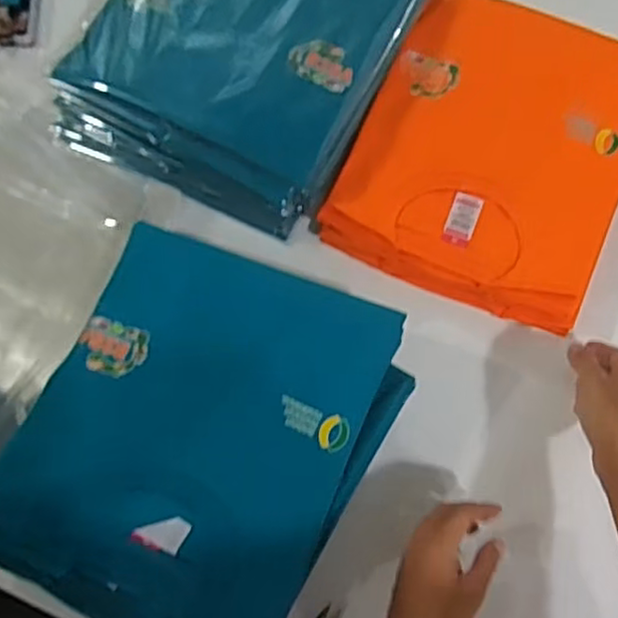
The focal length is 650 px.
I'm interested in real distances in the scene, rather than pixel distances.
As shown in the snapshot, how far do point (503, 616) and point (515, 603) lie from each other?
18 millimetres

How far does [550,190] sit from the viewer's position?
2.270ft

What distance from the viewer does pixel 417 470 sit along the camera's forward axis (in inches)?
25.36

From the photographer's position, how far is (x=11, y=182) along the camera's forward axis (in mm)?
829

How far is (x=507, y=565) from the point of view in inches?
23.19

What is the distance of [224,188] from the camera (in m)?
0.74

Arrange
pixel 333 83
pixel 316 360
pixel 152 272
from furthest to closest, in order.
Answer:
1. pixel 333 83
2. pixel 152 272
3. pixel 316 360

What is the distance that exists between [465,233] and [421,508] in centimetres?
29.2

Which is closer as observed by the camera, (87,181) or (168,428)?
(168,428)

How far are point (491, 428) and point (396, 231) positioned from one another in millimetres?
229

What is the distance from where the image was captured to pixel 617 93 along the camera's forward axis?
71.2cm

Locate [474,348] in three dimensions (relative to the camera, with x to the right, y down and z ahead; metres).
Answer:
(0.180, 0.044, 0.680)

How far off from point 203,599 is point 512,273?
43.5 cm

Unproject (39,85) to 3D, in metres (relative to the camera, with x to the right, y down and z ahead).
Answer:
(-0.289, -0.236, 0.890)

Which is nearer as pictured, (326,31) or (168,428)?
(168,428)

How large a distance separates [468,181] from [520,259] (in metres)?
0.11

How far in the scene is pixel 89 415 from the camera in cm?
62.2

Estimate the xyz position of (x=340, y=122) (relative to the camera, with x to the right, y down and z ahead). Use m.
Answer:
(0.043, -0.180, 0.724)

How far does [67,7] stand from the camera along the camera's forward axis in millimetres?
928

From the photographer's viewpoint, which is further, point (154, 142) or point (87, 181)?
point (87, 181)

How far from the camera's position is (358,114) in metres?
0.74

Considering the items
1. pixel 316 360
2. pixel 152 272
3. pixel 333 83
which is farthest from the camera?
pixel 333 83

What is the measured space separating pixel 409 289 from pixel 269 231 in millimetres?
163
